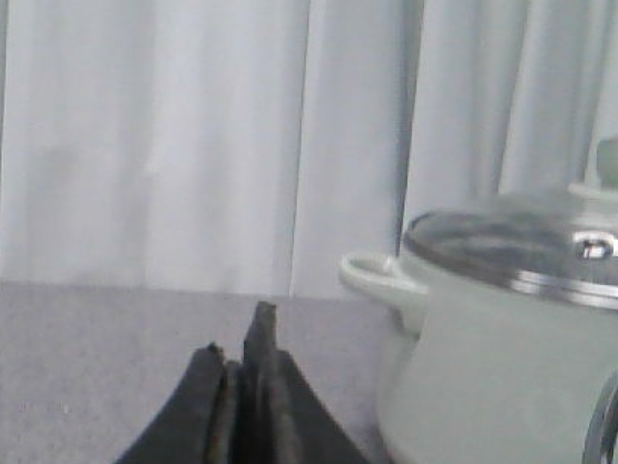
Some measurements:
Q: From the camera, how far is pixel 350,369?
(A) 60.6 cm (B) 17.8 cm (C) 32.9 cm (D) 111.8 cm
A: A
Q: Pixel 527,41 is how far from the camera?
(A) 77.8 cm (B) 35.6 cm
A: A
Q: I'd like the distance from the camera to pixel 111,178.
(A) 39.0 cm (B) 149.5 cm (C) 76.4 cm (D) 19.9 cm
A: C
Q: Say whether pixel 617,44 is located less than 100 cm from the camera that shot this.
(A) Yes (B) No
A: A
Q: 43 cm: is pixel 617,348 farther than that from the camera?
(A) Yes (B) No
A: B
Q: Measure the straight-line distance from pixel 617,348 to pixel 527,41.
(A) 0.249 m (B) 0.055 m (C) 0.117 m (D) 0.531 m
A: D
